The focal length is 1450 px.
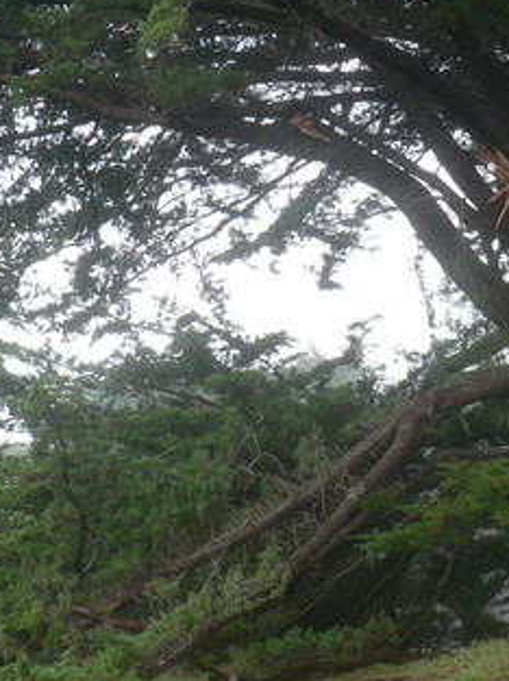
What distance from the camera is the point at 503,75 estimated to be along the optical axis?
1327 centimetres

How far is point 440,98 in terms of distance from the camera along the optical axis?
493 inches

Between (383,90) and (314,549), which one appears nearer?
(314,549)

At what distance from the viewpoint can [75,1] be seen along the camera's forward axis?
1178 cm

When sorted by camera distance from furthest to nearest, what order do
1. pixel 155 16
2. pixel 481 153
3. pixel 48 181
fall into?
pixel 48 181, pixel 481 153, pixel 155 16

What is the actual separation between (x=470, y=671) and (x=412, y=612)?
270 centimetres

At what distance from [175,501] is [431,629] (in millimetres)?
4825

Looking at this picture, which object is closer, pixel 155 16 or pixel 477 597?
pixel 155 16

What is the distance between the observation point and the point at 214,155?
561 inches

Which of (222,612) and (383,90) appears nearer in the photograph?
(222,612)

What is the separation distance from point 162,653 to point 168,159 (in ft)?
19.2

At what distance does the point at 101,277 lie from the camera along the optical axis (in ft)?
47.8

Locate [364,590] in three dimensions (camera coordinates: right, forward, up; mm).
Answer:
(1043, 13785, -2367)

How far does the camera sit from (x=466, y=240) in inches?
510

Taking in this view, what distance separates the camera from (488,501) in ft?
35.7

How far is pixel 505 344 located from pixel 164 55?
3.85 metres

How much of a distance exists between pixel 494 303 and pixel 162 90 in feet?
11.9

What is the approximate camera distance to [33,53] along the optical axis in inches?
488

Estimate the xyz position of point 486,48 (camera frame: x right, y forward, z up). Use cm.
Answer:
(216, 1331, 272)

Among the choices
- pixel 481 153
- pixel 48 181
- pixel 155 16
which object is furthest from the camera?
pixel 48 181

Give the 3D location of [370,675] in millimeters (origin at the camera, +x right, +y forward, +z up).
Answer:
(946, 11823, -2713)

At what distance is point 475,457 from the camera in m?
13.0

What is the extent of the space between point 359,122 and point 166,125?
2.87 metres
